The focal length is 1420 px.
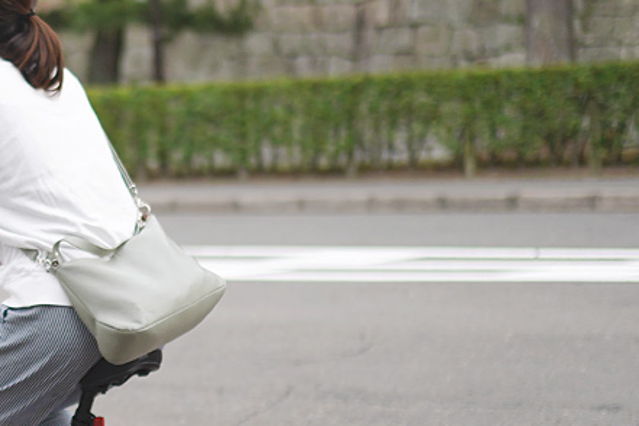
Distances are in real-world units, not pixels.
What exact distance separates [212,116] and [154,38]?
18.7 feet

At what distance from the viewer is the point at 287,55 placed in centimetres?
2995

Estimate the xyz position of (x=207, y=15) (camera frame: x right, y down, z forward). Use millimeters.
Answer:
(-2202, -3882, 27969)

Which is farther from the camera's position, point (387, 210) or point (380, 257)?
point (387, 210)

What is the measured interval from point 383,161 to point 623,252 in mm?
8292

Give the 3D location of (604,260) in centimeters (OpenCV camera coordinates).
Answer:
(220, 37, 1130)

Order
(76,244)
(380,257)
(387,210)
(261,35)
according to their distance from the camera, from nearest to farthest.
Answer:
(76,244), (380,257), (387,210), (261,35)

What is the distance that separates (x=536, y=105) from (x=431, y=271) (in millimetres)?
7921

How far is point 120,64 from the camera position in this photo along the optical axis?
30.8 meters

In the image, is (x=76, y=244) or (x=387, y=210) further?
(x=387, y=210)

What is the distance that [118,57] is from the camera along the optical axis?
2891cm

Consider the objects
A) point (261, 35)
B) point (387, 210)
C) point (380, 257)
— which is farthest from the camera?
point (261, 35)

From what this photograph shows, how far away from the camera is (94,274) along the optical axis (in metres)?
2.96

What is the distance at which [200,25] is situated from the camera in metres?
28.0

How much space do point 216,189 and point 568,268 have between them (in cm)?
891

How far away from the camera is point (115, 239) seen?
302cm

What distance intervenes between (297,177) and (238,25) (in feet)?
30.5

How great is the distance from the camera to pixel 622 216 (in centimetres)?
1454

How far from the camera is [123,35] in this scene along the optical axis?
2956 centimetres

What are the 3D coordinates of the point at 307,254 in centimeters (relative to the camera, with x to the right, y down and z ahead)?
(-11, 37, 1256)

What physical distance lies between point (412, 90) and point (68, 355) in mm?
16383

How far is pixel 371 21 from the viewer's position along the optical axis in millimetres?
29203
